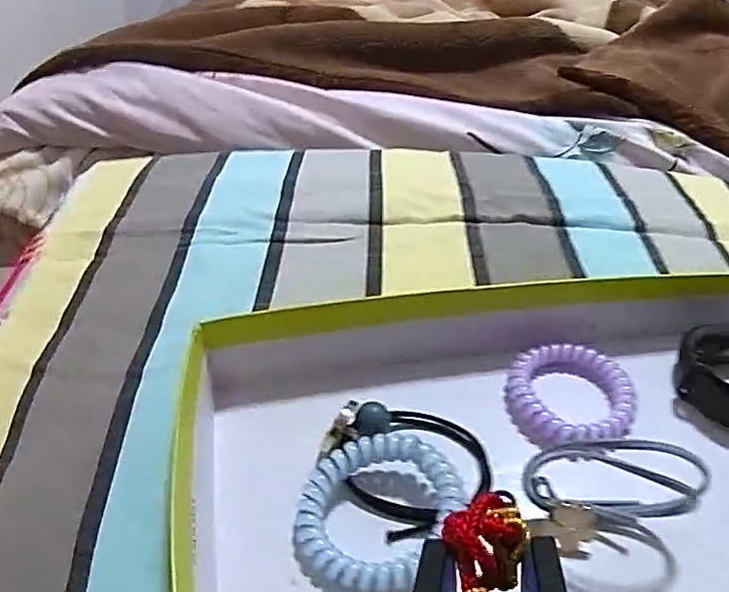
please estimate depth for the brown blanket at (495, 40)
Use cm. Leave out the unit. 71.0
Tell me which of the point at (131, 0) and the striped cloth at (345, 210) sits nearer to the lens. striped cloth at (345, 210)
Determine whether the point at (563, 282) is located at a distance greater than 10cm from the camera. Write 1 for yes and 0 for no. 1
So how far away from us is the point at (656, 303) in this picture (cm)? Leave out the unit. 24.7
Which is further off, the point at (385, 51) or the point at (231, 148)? point at (385, 51)
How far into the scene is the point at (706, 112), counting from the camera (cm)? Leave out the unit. 57.4
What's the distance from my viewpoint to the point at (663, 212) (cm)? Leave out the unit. 34.8
